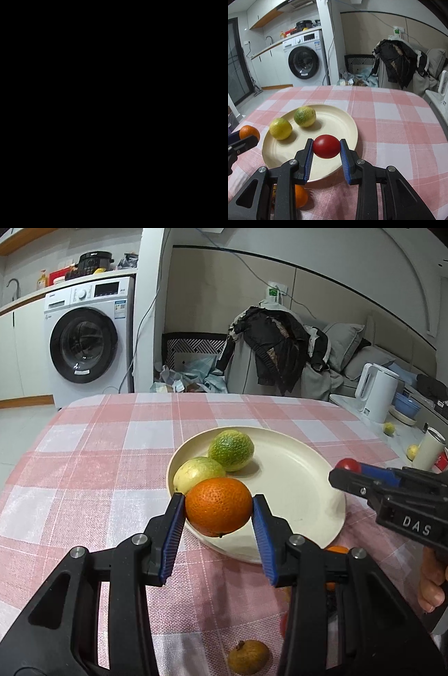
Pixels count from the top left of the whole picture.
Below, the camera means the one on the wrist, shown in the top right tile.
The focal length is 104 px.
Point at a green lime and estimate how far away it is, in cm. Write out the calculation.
Position in the image: (305, 116)
Edge pixels: (297, 124), (313, 108)
Apparent span = sqrt((313 - 297)^2 + (124 - 108)^2) = 23 px
Real span: about 5.3 cm
Depth = focal length * real span / apparent span = 104 * 5.3 / 23 = 24.0 cm
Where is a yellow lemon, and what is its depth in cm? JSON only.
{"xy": [280, 128], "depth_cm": 20.9}
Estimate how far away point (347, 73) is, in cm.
167.1
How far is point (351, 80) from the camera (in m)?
1.482
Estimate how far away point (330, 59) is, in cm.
150.1
